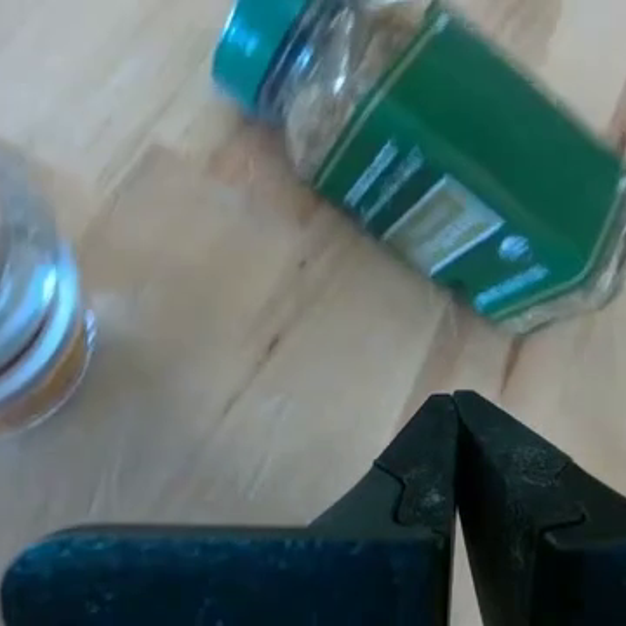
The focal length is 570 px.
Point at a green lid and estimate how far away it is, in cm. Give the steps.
Location: (263, 37)
Edges: (225, 29), (275, 53)
Size in the image = sqrt((275 - 225)^2 + (53 - 29)^2) = 55 px
True size ≈ 1.3 cm
Distance = focal length * true size / size in the image = 570 * 1.3 / 55 = 13.5 cm
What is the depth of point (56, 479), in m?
0.113
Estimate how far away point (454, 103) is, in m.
0.124
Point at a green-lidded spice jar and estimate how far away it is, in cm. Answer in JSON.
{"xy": [468, 173], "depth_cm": 12.3}
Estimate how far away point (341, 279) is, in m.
0.150
